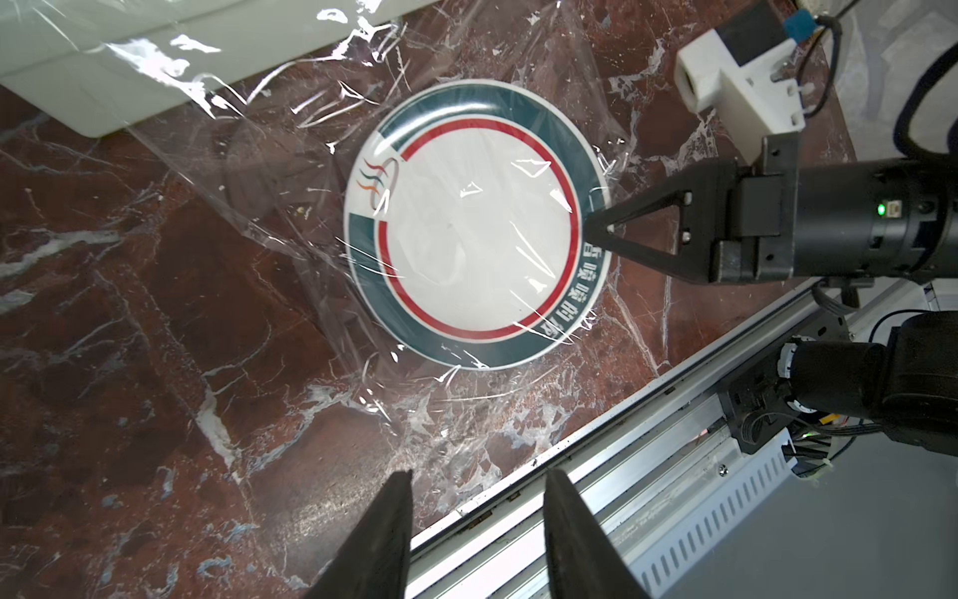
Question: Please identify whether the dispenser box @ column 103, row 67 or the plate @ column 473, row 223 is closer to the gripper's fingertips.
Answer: The plate.

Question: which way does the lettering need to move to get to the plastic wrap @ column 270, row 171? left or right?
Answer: Left.

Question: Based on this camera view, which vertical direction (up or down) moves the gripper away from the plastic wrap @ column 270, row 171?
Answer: Down.

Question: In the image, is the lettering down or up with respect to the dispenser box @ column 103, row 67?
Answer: Down.

